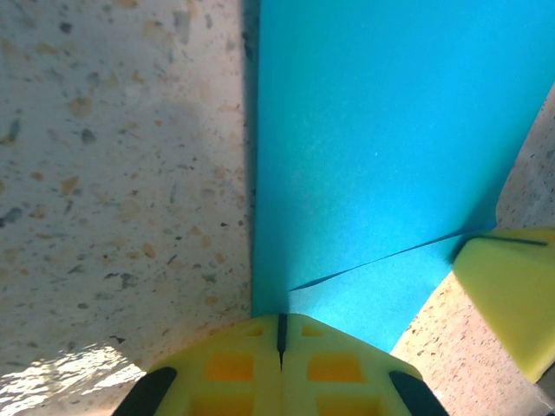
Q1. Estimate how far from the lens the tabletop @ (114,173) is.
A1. About 5.6 centimetres.

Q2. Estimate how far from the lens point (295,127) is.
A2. About 6.8 centimetres.

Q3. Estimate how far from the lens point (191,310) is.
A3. About 7.7 centimetres.

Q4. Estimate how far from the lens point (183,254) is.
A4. About 7.0 centimetres.

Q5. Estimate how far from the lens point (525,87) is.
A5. About 9.7 centimetres.

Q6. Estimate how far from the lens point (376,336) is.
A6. About 12.0 centimetres.

